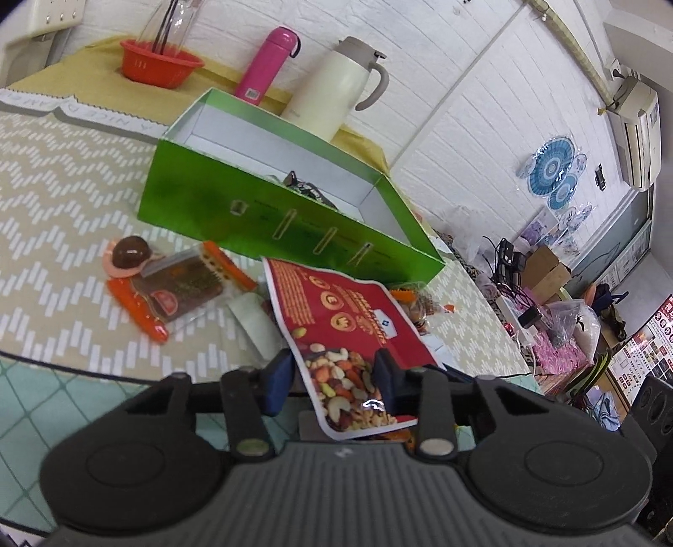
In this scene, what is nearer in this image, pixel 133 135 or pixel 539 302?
pixel 133 135

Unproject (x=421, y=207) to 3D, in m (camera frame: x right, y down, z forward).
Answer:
(0.254, -0.250, 1.042)

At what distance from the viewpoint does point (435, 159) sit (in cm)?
90.9

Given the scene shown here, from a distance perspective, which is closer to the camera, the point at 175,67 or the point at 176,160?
the point at 176,160

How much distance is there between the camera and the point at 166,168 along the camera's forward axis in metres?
0.176

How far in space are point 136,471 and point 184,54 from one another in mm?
714

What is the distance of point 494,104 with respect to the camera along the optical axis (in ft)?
2.640

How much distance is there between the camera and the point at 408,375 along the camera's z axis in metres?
0.106

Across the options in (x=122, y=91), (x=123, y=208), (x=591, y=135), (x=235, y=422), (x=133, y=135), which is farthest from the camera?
(x=591, y=135)

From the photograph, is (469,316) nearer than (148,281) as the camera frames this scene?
No

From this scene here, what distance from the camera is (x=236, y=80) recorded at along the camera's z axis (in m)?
0.560

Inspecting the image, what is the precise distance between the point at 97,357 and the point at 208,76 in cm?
66.1

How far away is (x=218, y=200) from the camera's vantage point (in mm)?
204

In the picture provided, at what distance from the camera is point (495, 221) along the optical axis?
1.226 metres

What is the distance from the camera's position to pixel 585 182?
4.085ft

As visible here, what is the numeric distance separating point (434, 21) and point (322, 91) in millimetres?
384

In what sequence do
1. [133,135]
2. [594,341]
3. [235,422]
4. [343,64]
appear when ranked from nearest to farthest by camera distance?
[235,422]
[133,135]
[343,64]
[594,341]

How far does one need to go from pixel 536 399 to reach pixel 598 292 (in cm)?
322.1

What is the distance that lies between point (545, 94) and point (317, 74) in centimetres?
84.5

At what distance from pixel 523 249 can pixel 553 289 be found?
29.8 centimetres

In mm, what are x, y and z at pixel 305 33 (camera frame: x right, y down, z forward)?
(-95, -552, 539)

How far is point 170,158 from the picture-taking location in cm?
17.2

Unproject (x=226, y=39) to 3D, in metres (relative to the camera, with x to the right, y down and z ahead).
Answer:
(-0.260, -0.519, 0.491)
